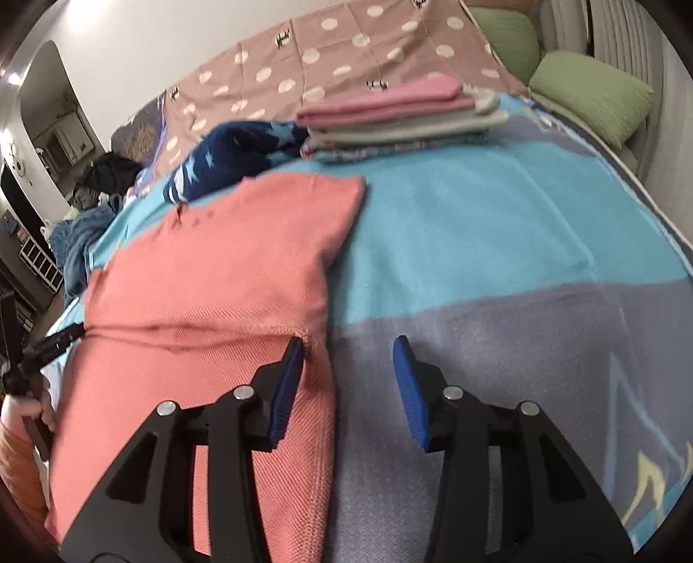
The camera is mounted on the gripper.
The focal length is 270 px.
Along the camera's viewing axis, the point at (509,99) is 417 mm out.
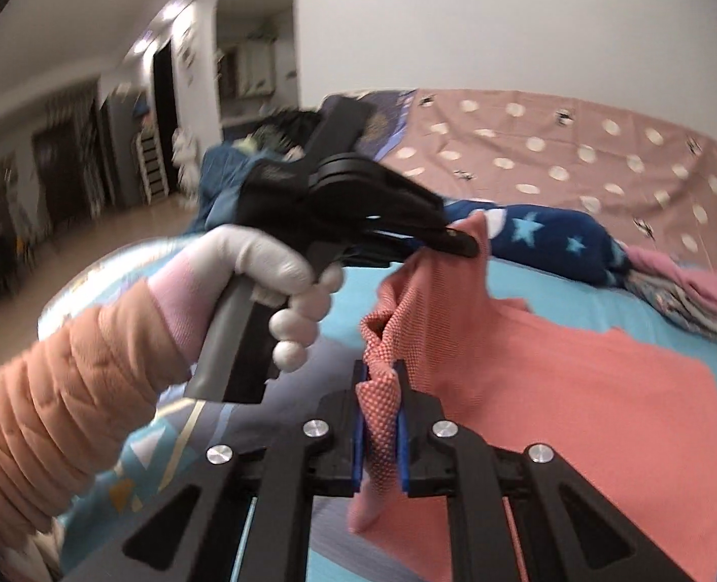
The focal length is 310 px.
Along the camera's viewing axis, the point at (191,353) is 161 mm out.
